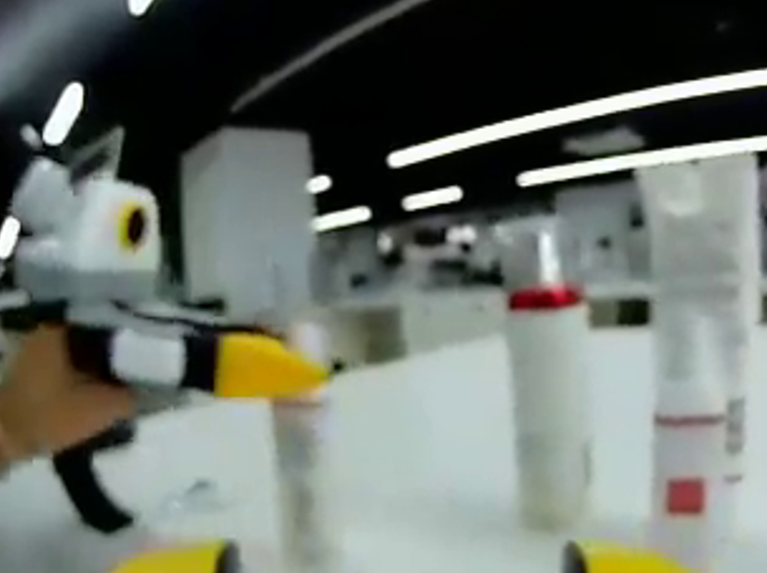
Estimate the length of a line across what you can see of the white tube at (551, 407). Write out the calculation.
Real size ~ 4.0 cm
Edge pixels: (514, 407), (587, 407)
Size in the image = 587 - 514 = 73 px
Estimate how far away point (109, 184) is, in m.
0.252
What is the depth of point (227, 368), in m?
0.233
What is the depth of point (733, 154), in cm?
21.1
